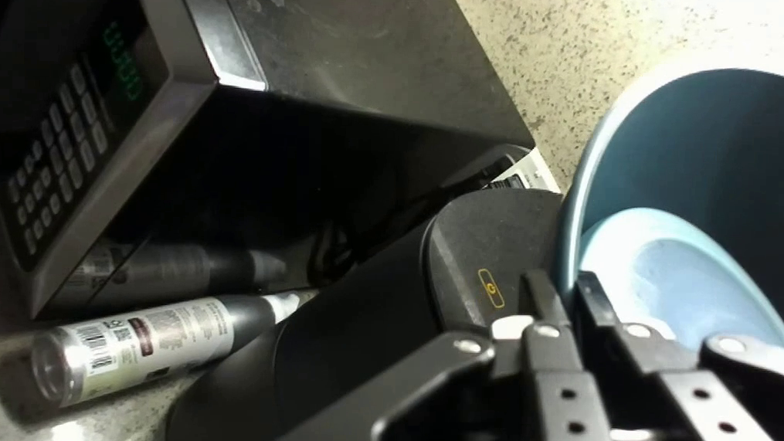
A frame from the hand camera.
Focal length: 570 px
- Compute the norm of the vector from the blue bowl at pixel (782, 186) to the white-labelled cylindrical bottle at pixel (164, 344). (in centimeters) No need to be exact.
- approx. 40 centimeters
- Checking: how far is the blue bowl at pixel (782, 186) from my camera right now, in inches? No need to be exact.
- approx. 9 inches
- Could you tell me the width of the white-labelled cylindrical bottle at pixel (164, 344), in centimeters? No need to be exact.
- approx. 5 centimeters
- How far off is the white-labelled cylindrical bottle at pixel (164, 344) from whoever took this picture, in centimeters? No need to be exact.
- approx. 41 centimeters
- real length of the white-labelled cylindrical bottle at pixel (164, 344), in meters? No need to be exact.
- approx. 0.22 meters
